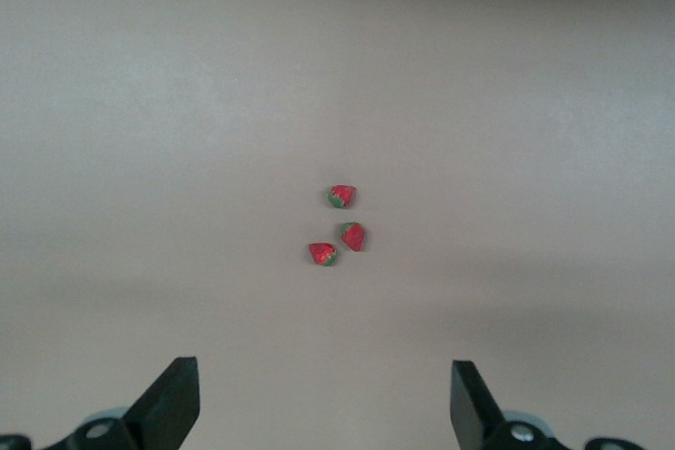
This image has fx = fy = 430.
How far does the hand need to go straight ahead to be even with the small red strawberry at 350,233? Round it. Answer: The small red strawberry at 350,233: 42cm.
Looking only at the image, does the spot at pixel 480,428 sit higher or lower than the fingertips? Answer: In the image, the spot at pixel 480,428 appears lower than the fingertips.
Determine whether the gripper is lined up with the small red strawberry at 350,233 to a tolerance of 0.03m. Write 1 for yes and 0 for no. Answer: 1
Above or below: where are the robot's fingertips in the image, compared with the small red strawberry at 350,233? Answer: In the image, the robot's fingertips are below the small red strawberry at 350,233.
